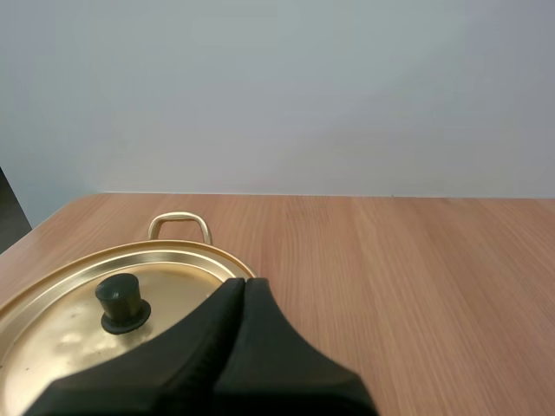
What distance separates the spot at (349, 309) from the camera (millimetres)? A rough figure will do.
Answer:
Around 307 millimetres.
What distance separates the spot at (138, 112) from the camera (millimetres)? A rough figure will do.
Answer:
Around 461 millimetres.
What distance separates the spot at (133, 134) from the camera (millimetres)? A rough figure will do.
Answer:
Around 478 millimetres.
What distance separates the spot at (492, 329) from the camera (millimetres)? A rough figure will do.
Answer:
Around 283 millimetres.
